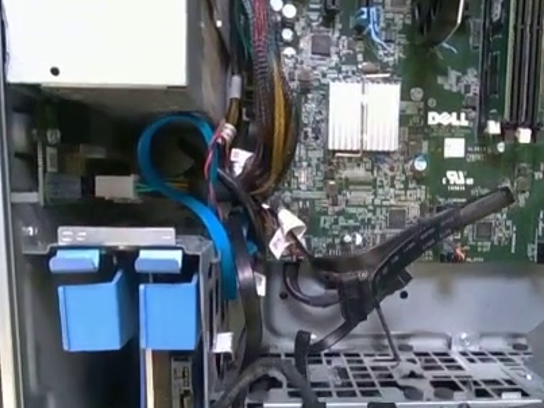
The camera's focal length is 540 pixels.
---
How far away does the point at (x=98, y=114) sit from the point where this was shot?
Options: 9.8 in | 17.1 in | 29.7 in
9.8 in
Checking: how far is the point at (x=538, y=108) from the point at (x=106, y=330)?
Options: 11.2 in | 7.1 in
11.2 in
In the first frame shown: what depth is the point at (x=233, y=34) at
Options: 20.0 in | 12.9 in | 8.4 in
12.9 in
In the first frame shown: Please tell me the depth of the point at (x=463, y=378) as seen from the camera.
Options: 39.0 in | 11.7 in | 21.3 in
11.7 in
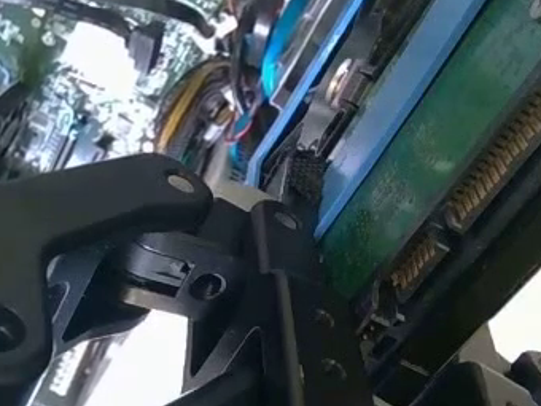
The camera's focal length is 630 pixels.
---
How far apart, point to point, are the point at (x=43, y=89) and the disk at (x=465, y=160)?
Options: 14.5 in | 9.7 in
14.5 in
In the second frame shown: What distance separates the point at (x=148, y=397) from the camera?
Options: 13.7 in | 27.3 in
13.7 in
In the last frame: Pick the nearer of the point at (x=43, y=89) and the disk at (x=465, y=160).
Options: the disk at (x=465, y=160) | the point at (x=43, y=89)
the disk at (x=465, y=160)
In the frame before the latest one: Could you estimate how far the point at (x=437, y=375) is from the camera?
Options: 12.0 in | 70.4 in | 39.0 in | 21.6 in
12.0 in
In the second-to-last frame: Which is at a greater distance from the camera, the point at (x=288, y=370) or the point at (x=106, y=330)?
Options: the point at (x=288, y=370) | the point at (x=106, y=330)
the point at (x=288, y=370)
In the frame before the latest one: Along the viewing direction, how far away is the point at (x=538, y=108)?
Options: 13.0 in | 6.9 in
13.0 in
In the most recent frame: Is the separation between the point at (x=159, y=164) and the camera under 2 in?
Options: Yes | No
No
